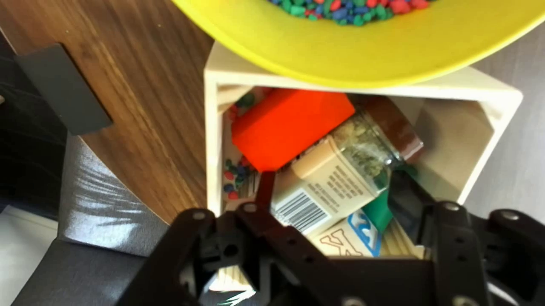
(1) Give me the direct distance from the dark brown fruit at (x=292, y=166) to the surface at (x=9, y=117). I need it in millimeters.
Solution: There isn't a dark brown fruit in this view.
(2) Do you have the container in sight?
Solution: yes
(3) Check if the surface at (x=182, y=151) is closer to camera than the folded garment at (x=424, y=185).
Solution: I can't see the folded garment here.
